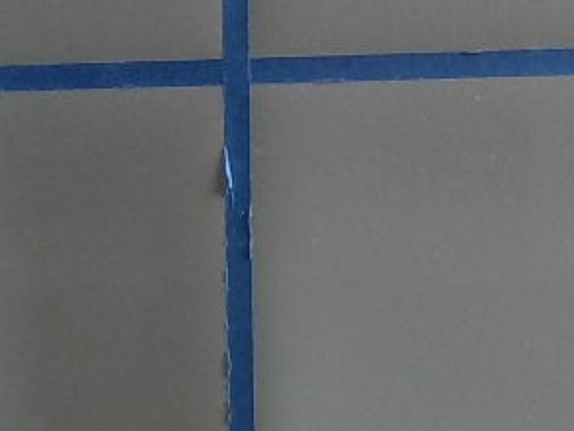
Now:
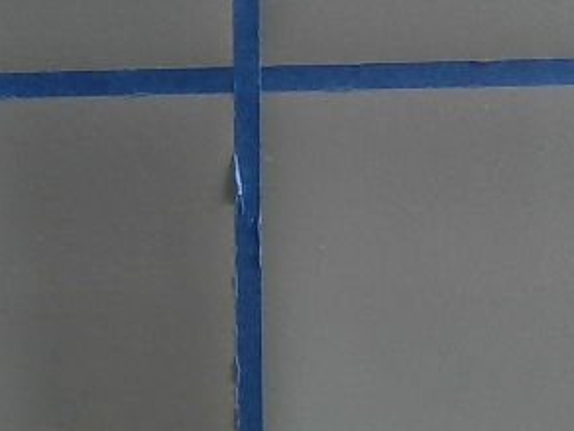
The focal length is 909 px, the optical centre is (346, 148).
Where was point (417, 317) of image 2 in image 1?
[409, 310]
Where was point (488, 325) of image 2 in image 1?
[480, 318]
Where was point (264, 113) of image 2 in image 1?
[254, 105]
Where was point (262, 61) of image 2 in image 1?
[252, 54]
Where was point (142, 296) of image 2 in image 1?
[132, 290]
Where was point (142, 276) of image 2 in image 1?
[132, 270]
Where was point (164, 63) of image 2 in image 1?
[153, 56]
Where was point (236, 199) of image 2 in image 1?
[227, 193]
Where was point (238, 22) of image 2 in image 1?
[228, 14]
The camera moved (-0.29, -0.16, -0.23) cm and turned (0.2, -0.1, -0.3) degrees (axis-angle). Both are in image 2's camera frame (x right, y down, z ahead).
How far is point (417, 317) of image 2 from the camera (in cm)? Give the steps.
Same point in image 1: (409, 310)
Lens distortion: small
With the camera's turn undone = (409, 310) rotated by (-0.2, 0.1, 0.3) degrees = (410, 314)
Disparity in x = 410 - 417 = -7 px, too small to triangulate
Estimated depth ≈ 34.2 cm
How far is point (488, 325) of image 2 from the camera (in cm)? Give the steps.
Same point in image 1: (480, 318)
Lens distortion: small
With the camera's turn undone = (480, 318) rotated by (-0.2, 0.1, 0.3) degrees = (481, 322)
Disparity in x = 481 - 488 = -7 px, too small to triangulate
Estimated depth ≈ 34.1 cm
